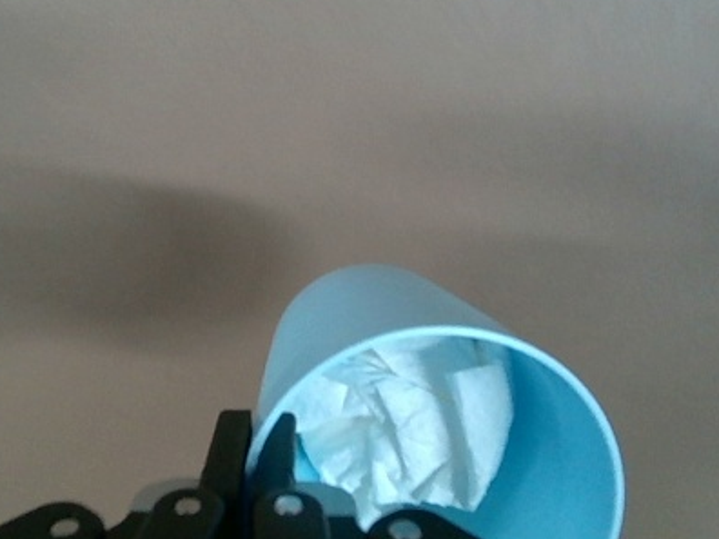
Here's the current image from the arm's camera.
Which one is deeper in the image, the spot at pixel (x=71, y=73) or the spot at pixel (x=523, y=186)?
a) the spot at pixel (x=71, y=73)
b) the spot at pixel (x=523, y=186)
b)
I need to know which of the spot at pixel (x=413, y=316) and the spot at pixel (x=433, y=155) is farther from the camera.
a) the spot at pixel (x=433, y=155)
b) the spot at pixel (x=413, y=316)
a)
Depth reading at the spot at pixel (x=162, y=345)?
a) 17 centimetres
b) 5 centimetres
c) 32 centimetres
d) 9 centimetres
c)
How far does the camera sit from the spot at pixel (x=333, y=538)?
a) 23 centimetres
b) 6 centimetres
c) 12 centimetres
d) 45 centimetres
c)
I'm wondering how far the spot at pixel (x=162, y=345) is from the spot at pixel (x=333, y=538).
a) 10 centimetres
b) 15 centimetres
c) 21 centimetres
c)
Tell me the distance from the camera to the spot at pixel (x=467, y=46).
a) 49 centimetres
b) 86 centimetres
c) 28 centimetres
c)
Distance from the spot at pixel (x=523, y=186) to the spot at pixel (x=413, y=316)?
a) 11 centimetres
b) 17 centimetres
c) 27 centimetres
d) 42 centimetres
b)
